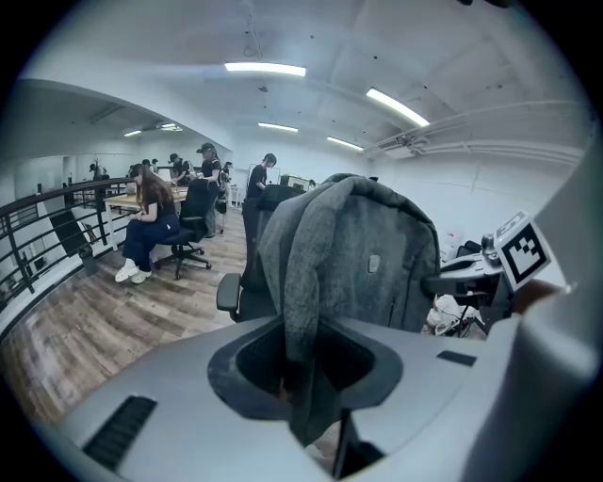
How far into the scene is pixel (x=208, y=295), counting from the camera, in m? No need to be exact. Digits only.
1.2
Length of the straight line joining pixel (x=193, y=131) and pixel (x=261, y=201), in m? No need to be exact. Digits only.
4.2
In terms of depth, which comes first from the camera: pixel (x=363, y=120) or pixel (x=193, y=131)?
pixel (x=193, y=131)
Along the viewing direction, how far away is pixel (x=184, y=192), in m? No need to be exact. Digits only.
1.8
